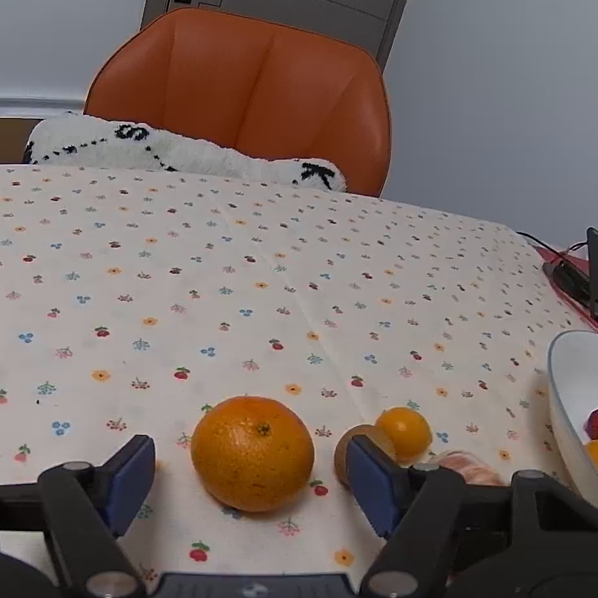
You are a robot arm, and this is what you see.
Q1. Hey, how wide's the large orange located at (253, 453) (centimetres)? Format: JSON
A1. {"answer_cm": 4.2}

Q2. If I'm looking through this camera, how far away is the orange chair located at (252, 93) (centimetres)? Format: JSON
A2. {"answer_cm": 71.5}

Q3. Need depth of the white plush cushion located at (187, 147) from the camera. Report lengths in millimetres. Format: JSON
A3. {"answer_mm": 649}

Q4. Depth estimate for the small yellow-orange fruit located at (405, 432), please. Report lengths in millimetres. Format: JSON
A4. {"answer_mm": 196}

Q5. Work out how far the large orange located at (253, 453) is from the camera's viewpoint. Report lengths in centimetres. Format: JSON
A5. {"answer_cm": 15.2}

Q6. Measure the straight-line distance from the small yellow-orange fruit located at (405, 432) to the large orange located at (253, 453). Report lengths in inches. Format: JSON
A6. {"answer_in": 3.1}

